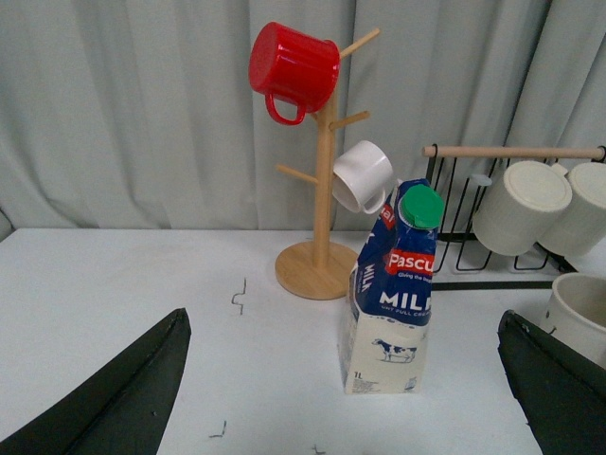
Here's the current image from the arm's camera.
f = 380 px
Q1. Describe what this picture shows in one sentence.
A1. A milk carton with a green cap stands on a white table in front of a mug tree holding a red and a white mug, with a dark rack holding white cups and another white cup to the right, and two dark gripper fingers at the lower edges.

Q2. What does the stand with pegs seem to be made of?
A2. Light-coloured wood

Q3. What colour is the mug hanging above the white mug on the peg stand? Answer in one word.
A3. Red

Q4. Report the depth value at the spot at [499, 269]. Answer in centimetres. Write numbers in words.
A4. Fifty-five centimetres

Q5. Find the depth of the milk at pixel [389, 283]. Answer in centimetres. Write numbers in words.
A5. Twenty-nine centimetres

Q6. Could you check if the spot at [243, 168] is closer to the camera than 90 centimetres?
A6. Yes

